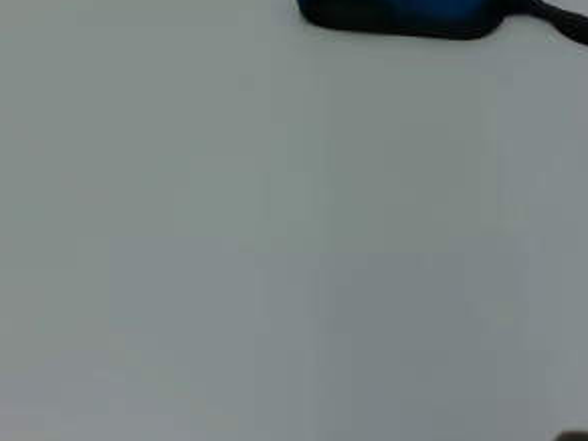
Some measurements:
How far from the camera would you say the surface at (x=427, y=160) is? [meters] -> 0.568 meters from the camera.
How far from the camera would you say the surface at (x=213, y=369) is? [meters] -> 0.514 meters from the camera.
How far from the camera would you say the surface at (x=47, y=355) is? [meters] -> 0.514 meters from the camera.
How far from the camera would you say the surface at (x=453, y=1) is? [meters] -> 0.600 meters from the camera.
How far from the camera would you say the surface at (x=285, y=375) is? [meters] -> 0.514 meters from the camera.
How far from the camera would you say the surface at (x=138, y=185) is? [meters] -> 0.555 meters from the camera.
